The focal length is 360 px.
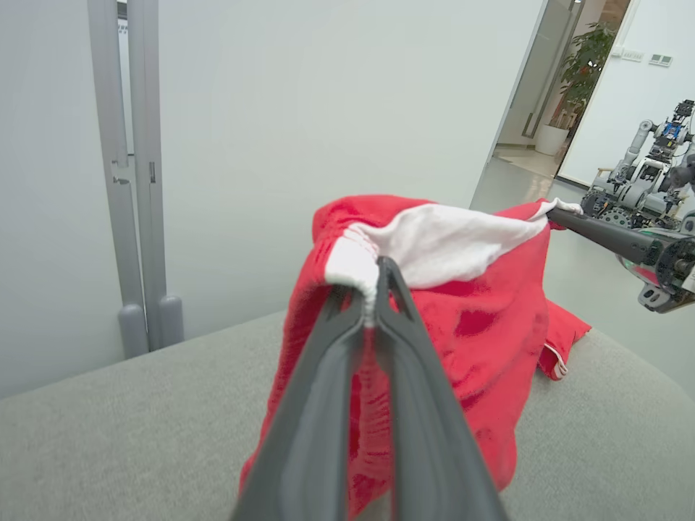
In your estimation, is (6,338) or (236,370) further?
(6,338)

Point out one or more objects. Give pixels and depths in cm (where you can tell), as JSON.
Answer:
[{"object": "garment", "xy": [475, 325]}, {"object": "grey wall post", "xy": [143, 181], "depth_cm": 55.4}]

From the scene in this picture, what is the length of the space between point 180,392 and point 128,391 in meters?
0.05

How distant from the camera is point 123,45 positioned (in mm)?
456

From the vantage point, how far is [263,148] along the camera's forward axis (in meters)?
0.65

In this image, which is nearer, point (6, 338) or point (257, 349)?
point (257, 349)

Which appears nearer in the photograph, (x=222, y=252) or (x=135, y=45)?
(x=135, y=45)

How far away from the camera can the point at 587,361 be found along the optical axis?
532 millimetres

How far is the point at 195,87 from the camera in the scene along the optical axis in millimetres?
532

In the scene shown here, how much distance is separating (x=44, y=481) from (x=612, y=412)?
613 millimetres

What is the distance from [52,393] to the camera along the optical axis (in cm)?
34.8

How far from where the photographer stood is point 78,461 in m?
0.29

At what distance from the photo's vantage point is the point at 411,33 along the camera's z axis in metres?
0.72

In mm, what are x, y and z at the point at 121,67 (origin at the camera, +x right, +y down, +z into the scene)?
(-306, -262, 466)

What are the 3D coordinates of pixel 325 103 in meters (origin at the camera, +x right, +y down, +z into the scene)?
(-0.043, -0.308, 0.678)

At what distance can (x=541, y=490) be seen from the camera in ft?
1.10

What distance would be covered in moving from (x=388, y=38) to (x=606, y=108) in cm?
354.6

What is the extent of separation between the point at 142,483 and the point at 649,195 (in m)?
3.06
